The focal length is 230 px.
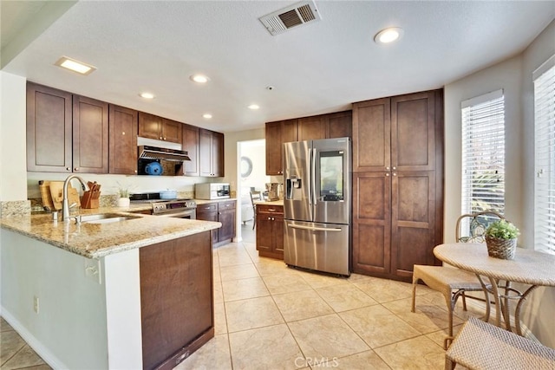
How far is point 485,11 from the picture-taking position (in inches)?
57.5

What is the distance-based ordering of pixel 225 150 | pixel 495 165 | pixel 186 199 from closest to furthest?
pixel 495 165 < pixel 186 199 < pixel 225 150

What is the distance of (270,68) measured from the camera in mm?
2135

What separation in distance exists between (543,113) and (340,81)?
62.5 inches

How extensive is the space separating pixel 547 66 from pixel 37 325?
4112 mm

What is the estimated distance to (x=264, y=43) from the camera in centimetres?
175

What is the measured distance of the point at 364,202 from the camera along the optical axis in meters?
3.11

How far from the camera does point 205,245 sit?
6.12 feet

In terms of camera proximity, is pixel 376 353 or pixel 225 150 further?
pixel 225 150

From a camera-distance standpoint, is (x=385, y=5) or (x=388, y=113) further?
(x=388, y=113)

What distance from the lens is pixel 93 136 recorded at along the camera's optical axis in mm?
2947

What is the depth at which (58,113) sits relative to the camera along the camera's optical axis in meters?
2.62

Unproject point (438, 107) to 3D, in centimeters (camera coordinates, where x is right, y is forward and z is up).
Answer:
(185, 269, 90)

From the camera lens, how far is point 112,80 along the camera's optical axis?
237cm

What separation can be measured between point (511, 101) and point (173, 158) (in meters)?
4.18

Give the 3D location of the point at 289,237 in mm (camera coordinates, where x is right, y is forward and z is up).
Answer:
(173, 3457, -784)

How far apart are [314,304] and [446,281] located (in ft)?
3.98

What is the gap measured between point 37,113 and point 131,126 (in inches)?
39.0

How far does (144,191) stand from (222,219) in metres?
1.45

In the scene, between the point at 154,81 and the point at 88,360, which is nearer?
the point at 88,360

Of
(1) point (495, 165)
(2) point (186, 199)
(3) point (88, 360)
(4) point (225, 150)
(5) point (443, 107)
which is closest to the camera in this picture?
(3) point (88, 360)

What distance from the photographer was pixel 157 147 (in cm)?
361

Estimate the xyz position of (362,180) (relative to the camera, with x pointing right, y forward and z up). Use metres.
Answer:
(1.13, 3.11, 0.06)
